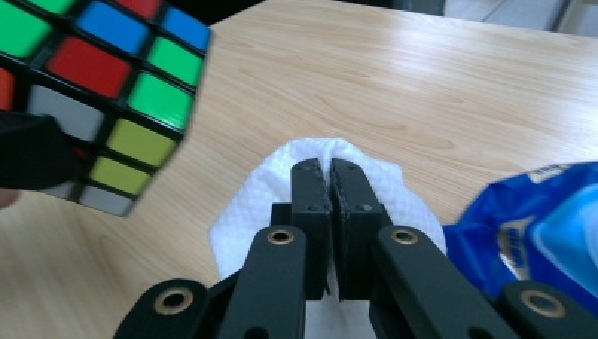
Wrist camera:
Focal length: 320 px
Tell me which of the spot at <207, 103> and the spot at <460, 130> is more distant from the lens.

spot at <207, 103>

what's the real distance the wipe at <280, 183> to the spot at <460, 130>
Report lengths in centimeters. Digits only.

21.2

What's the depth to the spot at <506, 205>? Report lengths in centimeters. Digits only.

17.0

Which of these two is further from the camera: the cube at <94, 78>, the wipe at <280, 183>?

wipe

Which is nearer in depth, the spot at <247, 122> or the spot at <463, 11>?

spot at <247, 122>

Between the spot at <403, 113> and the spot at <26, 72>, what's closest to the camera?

spot at <26, 72>

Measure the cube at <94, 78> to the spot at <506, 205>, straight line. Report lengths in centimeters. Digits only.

18.9

